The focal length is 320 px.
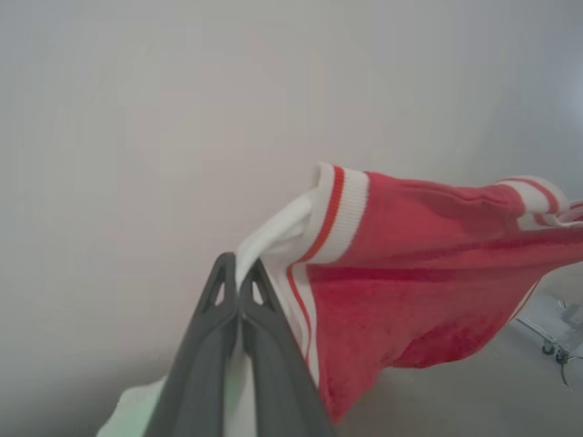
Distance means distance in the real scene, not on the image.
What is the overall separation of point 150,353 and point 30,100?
311mm

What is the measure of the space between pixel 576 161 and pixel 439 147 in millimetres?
523

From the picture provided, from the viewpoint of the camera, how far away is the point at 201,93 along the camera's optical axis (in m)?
0.29

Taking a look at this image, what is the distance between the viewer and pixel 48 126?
23.2cm

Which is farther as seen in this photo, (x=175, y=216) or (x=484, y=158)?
(x=484, y=158)

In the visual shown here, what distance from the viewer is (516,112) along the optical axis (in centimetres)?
59.9

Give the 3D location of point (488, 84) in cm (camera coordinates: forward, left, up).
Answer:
(53.0, -29.2, 20.0)

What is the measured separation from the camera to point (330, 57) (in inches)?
14.05

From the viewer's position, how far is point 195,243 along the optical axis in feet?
1.16

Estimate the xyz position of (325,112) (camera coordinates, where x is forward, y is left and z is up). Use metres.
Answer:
(0.380, -0.037, 0.120)

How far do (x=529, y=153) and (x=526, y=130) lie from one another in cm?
6.0

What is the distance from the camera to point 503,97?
0.56m

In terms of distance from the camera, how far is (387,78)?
1.353 feet

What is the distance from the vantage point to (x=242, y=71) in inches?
12.06

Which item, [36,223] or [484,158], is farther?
[484,158]

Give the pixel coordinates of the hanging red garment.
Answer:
[403, 277]

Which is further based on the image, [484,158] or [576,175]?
[576,175]

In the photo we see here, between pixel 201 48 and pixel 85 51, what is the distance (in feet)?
0.31
